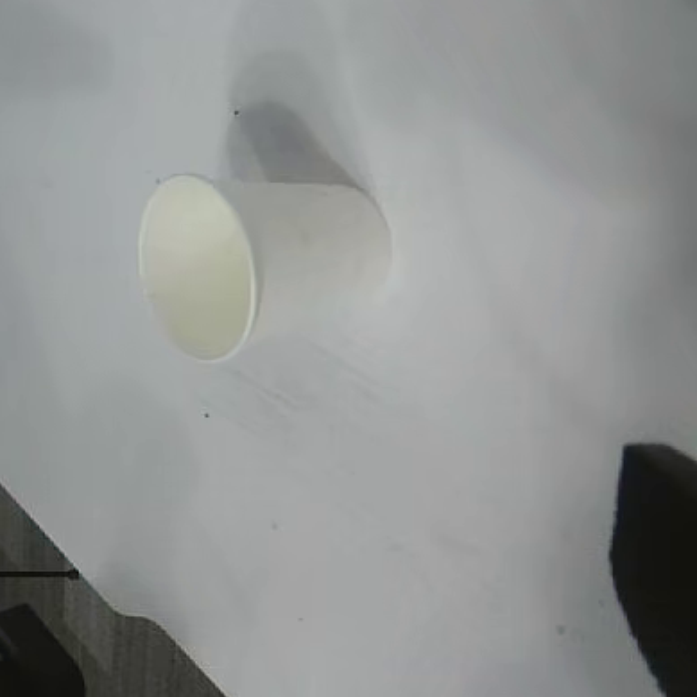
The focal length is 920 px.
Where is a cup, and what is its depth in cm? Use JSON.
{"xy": [206, 226], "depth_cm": 33.2}
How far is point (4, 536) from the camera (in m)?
2.386
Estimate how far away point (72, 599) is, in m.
2.014
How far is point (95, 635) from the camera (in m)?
1.941
